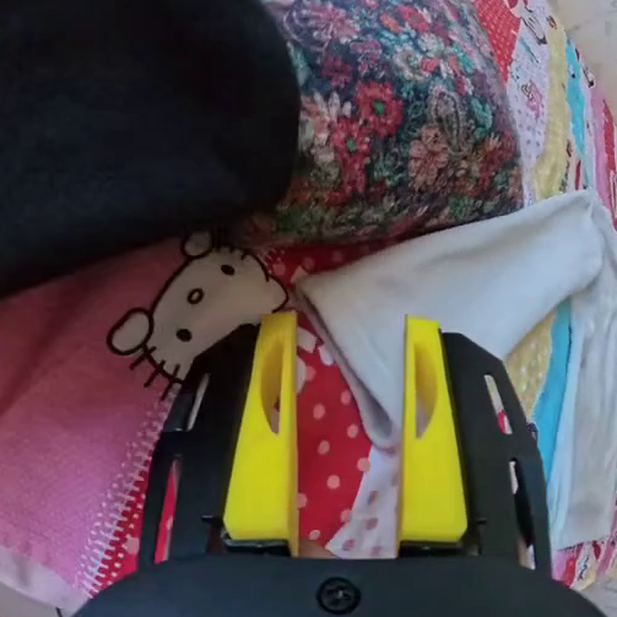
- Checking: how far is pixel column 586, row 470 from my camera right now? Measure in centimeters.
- 43 centimeters
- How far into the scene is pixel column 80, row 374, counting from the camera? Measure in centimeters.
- 14 centimeters
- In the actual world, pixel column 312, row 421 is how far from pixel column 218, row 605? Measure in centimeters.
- 15 centimeters
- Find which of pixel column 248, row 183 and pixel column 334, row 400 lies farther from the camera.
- Pixel column 334, row 400
